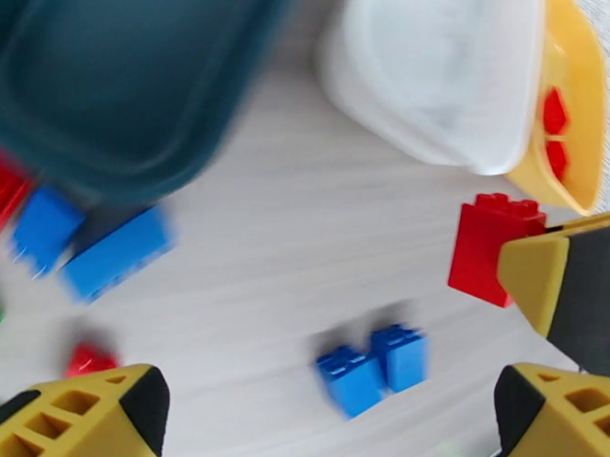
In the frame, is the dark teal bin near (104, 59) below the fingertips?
Nope.

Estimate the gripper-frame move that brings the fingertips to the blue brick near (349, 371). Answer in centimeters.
You'd move 1.8cm right, 11.4cm down and 10.3cm forward.

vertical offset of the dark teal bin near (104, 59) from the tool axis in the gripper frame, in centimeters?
It's 7.9cm up.

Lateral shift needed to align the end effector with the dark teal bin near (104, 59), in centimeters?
Should be 12.6cm left.

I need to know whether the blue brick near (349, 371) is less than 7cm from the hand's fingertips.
Nope.

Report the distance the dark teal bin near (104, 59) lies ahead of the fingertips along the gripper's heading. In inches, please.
Around 5.8in to go.

